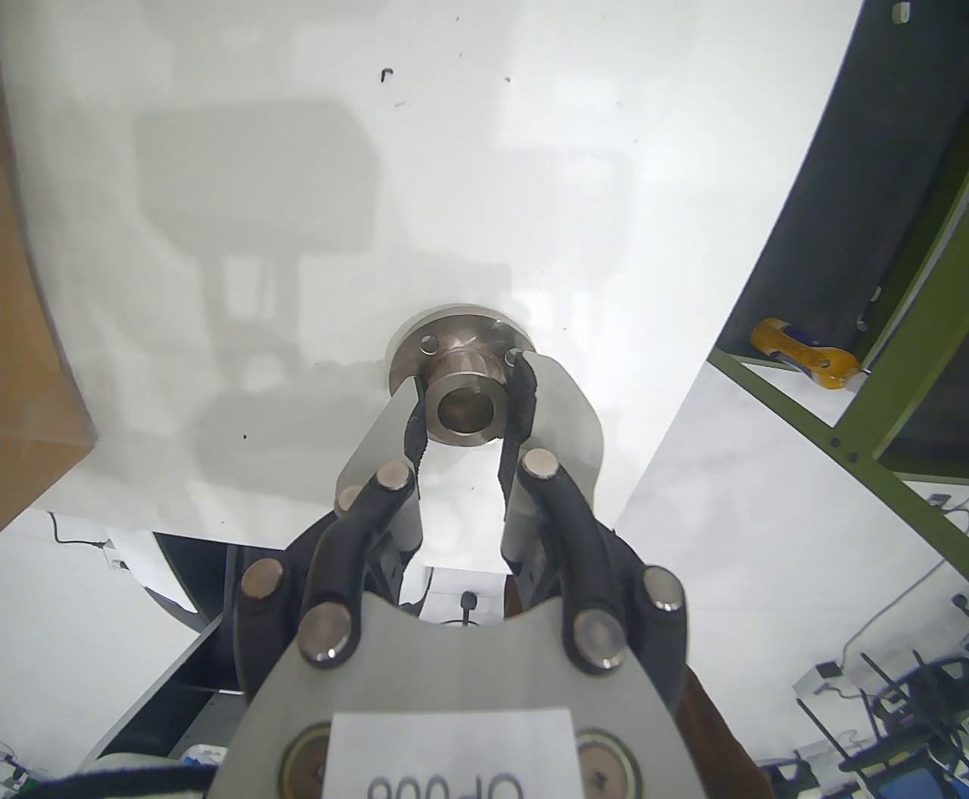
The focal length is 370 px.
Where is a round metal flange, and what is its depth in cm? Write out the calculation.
Location: (459, 348)
Opposite edges: (395, 350), (506, 391)
Apparent size = √((506 - 395)² + (391 - 350)²) = 118 px
Real size ≈ 4.3 cm
Distance = focal length · real size / apparent size = 370 · 4.3 / 118 = 13.5 cm
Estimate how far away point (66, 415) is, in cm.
14.1
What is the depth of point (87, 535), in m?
1.10
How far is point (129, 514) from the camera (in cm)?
18.5
